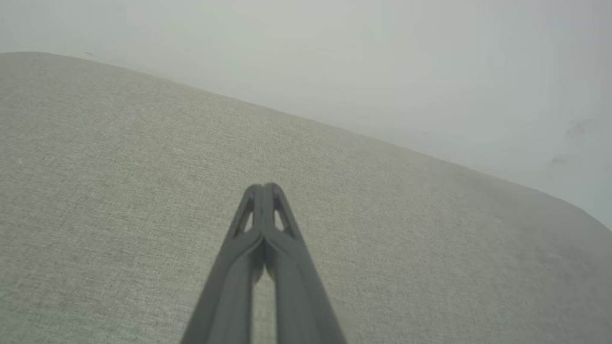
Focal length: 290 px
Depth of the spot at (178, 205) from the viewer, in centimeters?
23.1 centimeters or so.
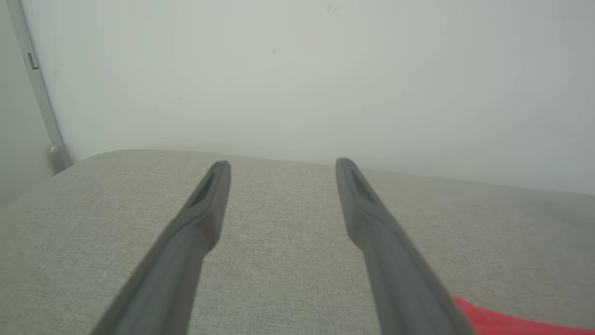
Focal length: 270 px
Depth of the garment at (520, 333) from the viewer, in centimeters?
21.2 centimeters or so.
